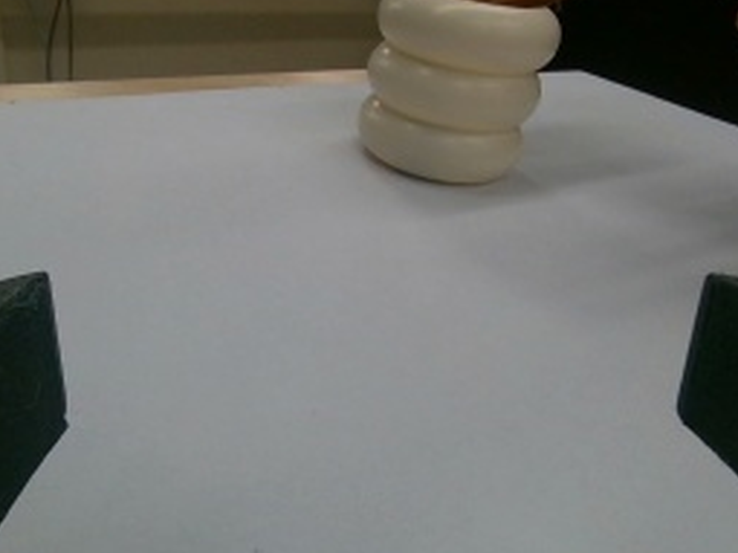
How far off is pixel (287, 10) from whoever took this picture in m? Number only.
1.735
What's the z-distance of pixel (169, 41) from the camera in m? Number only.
1.584
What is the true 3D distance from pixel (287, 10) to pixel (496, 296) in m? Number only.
1.654
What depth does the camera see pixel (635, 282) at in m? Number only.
0.322
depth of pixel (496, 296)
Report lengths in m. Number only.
0.287
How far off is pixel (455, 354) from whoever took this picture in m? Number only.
0.245
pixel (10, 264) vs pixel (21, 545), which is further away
pixel (10, 264)
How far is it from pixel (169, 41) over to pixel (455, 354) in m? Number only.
1.582
